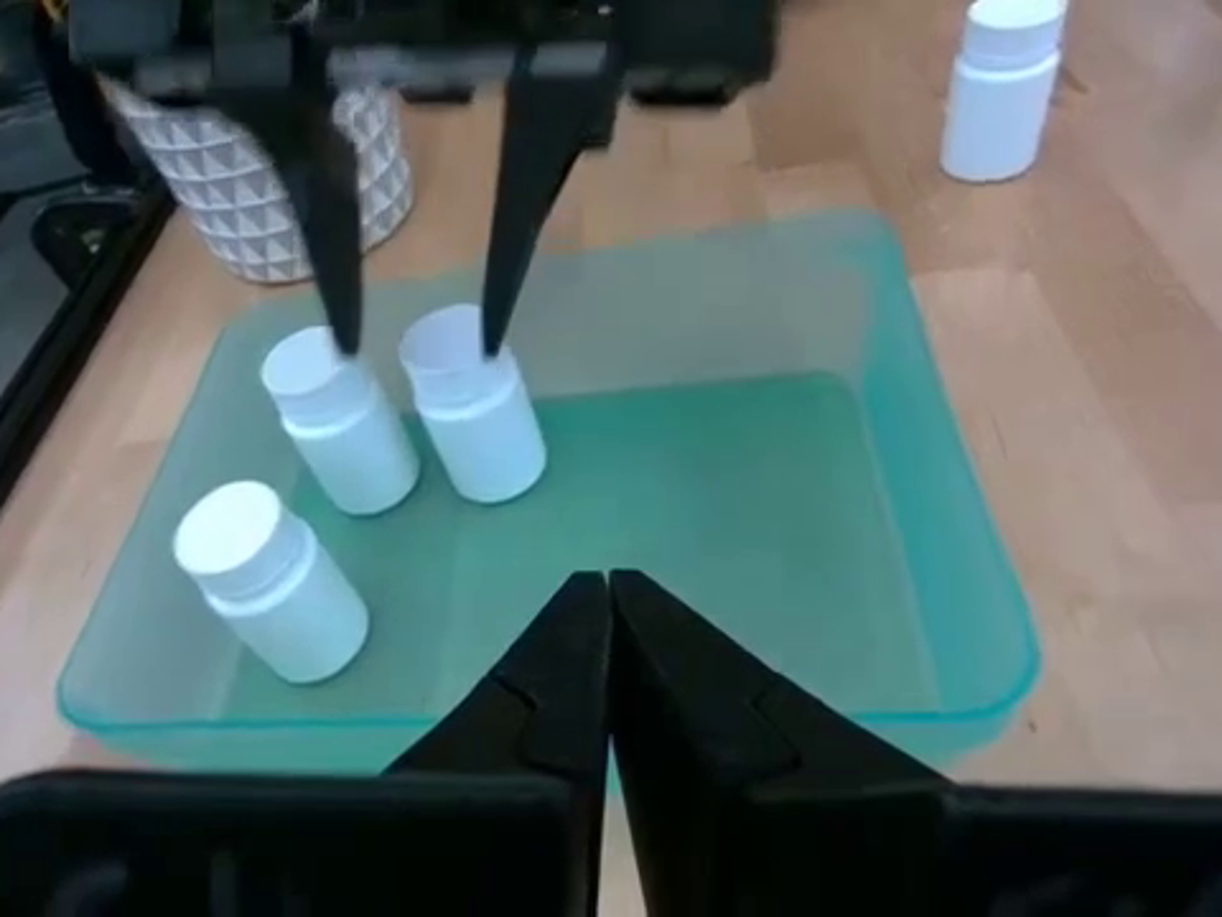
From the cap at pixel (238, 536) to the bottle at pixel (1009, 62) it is 356 millimetres.
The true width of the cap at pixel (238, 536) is 34 millimetres.
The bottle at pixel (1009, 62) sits 337 millimetres from the camera.
